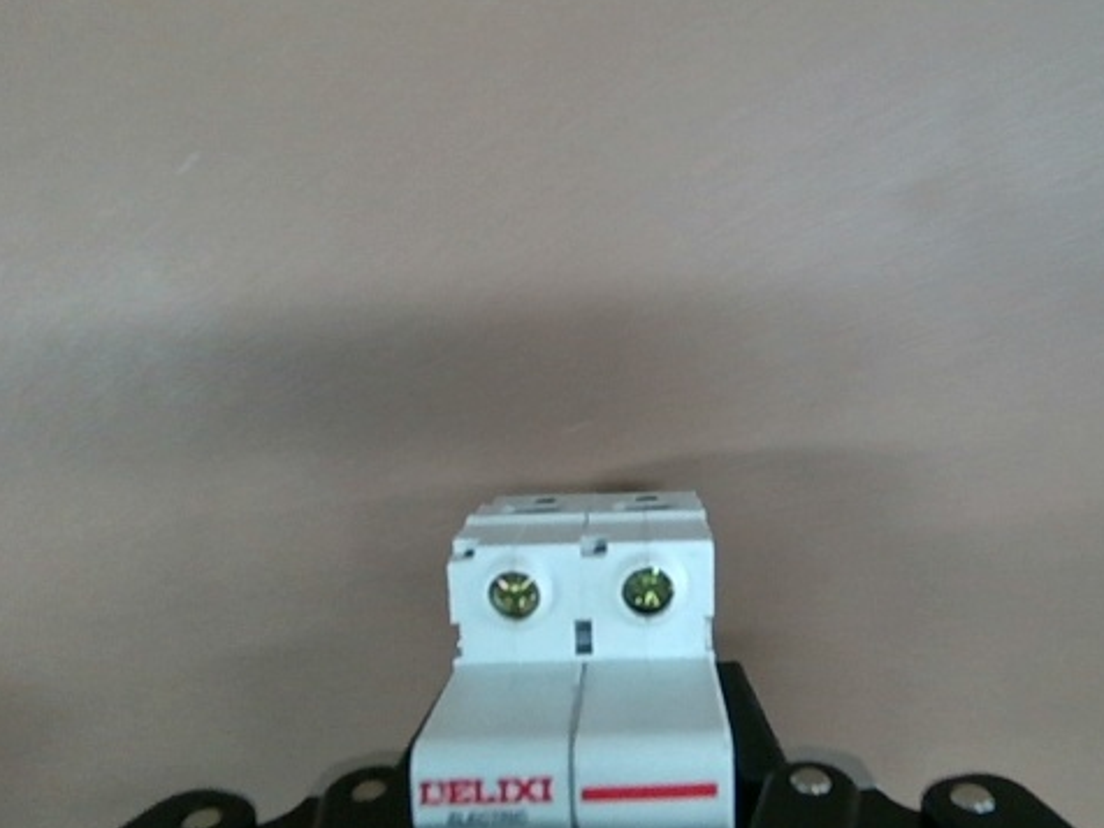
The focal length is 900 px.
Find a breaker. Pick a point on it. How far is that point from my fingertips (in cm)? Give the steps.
Where the fingertips would meet: at (600, 706), depth: about 16.4 cm
Breaker: at (574, 741), depth: about 10.7 cm
Ahead = object depth - fingertip depth = 10.7 - 16.4 = -5.7 cm
Right of the fingertips: about 0.1 cm
Down from the fingertips: about -1.7 cm
Distance = sqrt(ahead^2 + right^2 + down^2) = sqrt((-5.7)^2 + 0.1^2 + (-1.7)^2) = 5.9 cm
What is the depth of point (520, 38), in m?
0.175
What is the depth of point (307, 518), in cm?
18.7
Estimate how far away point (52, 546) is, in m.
0.189
